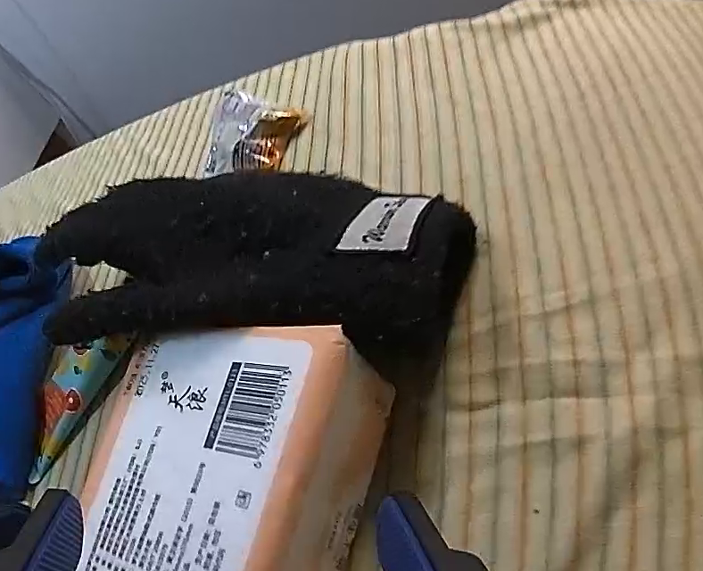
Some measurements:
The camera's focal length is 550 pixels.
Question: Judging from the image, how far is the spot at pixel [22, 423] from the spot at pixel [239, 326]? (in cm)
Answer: About 14.6cm.

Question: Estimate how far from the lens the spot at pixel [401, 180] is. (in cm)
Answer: The camera is 24.1cm from the spot at pixel [401, 180].

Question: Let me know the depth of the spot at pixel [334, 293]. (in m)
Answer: The spot at pixel [334, 293] sits about 0.160m away.

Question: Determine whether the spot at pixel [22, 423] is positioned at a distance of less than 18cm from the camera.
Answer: no

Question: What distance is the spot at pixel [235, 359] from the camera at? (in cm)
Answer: It's about 15.8cm away.

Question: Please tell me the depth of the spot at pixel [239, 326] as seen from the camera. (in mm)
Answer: It's roughly 167mm from the lens.

